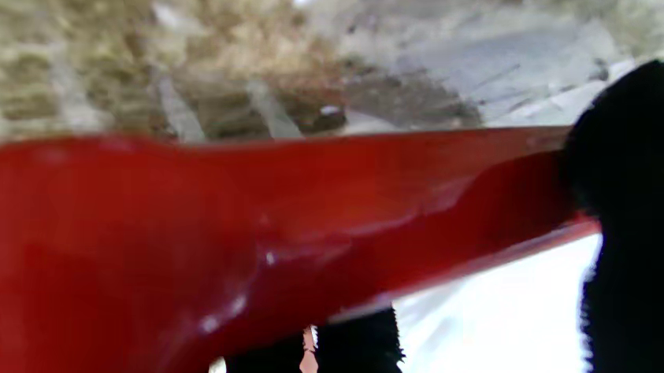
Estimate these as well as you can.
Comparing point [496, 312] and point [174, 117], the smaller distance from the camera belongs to point [174, 117].
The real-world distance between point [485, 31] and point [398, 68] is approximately 1.6 centimeters.
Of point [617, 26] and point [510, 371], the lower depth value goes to point [617, 26].
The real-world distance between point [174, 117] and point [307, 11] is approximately 3.3 centimeters.
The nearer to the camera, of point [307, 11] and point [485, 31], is point [307, 11].
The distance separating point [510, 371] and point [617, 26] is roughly 51.5 centimeters.
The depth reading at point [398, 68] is 9.0 centimeters.
